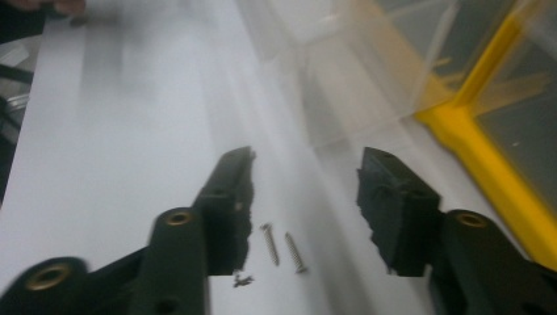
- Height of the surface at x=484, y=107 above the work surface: 4 centimetres
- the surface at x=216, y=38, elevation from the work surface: 0 centimetres
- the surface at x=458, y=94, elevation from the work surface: 3 centimetres
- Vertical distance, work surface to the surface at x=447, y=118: 2 centimetres
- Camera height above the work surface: 18 centimetres
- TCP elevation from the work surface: 7 centimetres
